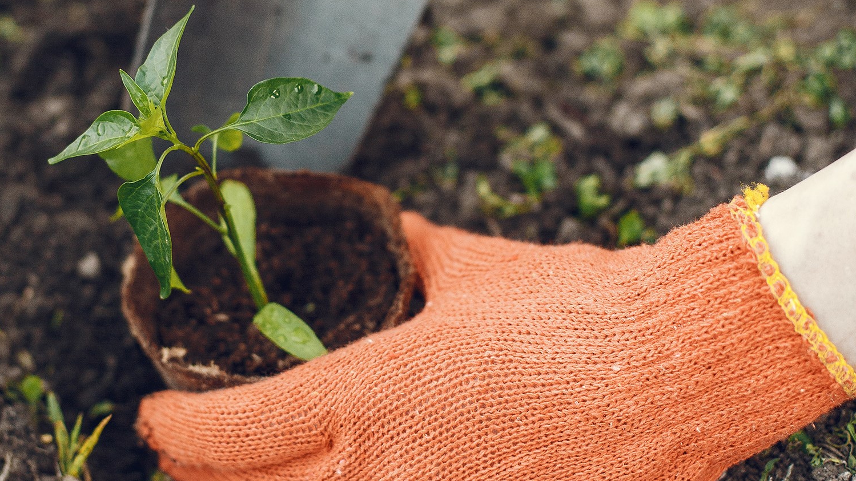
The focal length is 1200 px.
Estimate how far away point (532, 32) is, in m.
0.44
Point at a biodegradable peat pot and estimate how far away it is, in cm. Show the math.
Position in the image: (297, 271)
Edges: (132, 332), (400, 227)
Size in pixels = sqrt((400 - 132)^2 + (332 - 227)^2) = 288 px
Actual size ≈ 8.4 cm
Depth = focal length * actual size / size in pixels = 1200 * 8.4 / 288 = 35.0 cm
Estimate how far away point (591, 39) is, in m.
0.44
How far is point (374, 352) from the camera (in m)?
0.31
